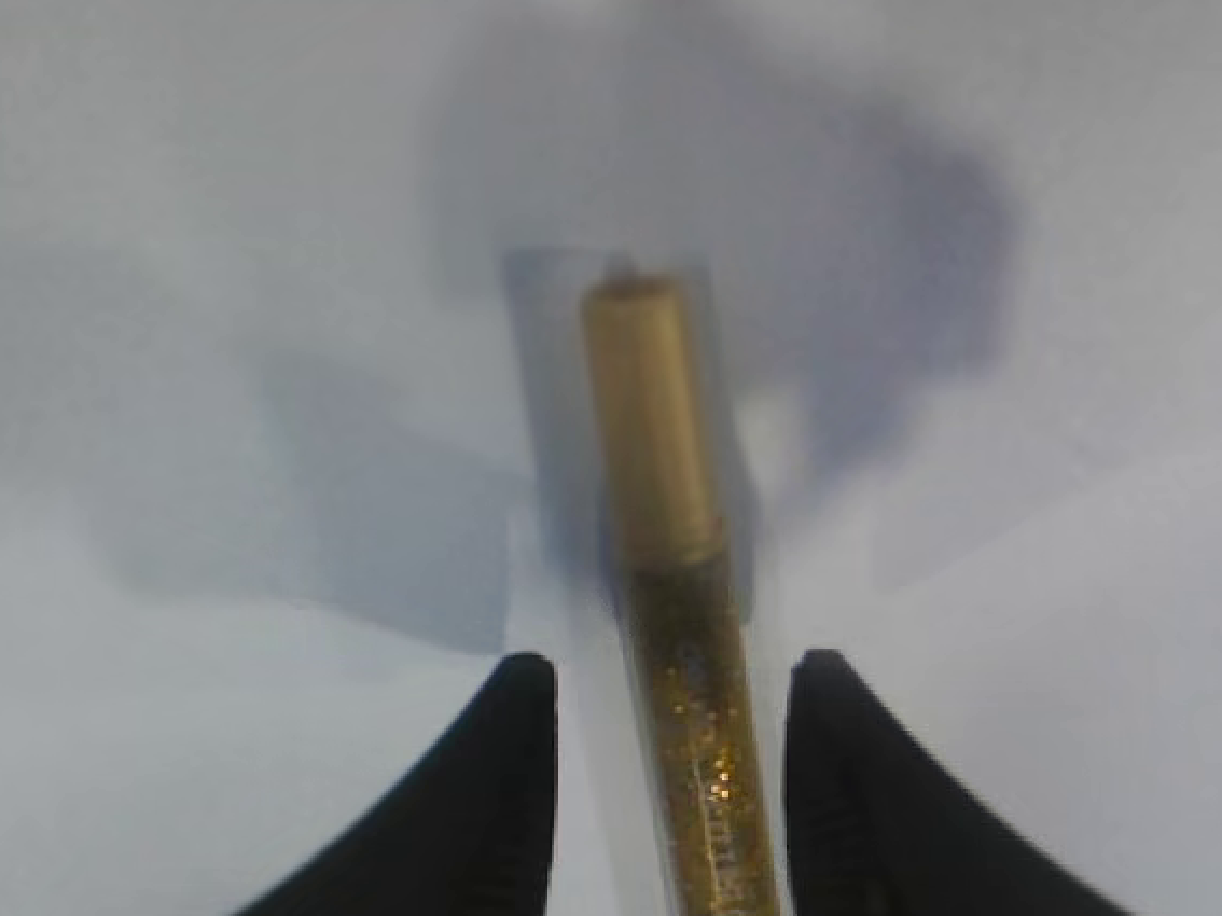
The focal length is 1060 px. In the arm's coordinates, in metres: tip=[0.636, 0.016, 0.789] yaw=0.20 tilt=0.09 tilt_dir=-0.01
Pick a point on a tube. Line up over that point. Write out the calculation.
Tube: pixel (686, 679)
Where the gripper would land: (668, 687)
Error right in the picture ≈ 0.001 m
Error up in the picture ≈ 0.001 m
Picture right, in the arm's axes = (cos(yaw), sin(yaw)) = (cos(0.20), sin(0.20)) = (0.980, 0.199)
Picture up, in the arm's axes = (-sin(yaw), cos(yaw)) = (-0.199, 0.980)
Move = error right × picture right + error up × picture up = 0.001 × (0.980, 0.199) + 0.001 × (-0.199, 0.980) = (0.001, 0.001) m
Target = tip + move = (0.636, 0.016) + (0.001, 0.001) = (0.637, 0.017) m
Length of the move = √(0.001² + 0.001²) = 0.001 m
Lined up before moving (within 0.02 m)? 0.001 < 0.02, so yes
